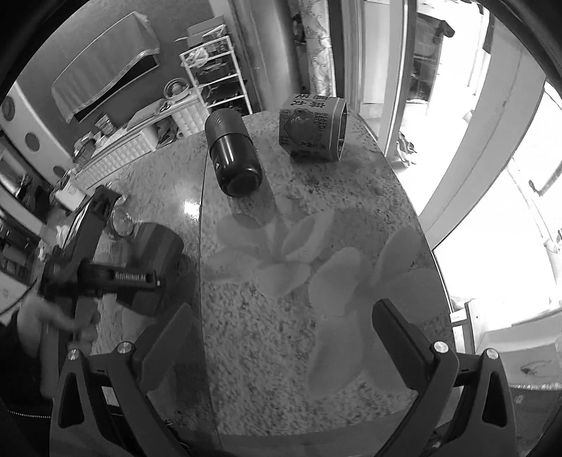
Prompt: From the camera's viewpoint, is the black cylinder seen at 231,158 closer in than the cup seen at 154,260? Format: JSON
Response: {"answer": false}

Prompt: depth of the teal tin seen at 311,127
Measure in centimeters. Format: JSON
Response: {"answer_cm": 24.8}

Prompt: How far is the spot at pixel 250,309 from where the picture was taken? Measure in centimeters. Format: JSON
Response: {"answer_cm": 23.5}

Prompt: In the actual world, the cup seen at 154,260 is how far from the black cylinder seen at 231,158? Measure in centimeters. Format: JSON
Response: {"answer_cm": 16.1}

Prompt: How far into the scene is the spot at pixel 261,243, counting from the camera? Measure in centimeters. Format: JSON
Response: {"answer_cm": 26.8}

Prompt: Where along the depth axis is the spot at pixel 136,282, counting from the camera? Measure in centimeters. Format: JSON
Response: {"answer_cm": 18.4}

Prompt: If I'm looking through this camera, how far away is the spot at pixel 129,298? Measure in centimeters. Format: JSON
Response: {"answer_cm": 18.3}

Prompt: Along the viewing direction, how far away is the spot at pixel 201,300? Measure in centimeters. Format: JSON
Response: {"answer_cm": 24.9}

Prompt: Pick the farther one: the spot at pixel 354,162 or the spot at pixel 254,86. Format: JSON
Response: {"answer": "spot at pixel 254,86"}

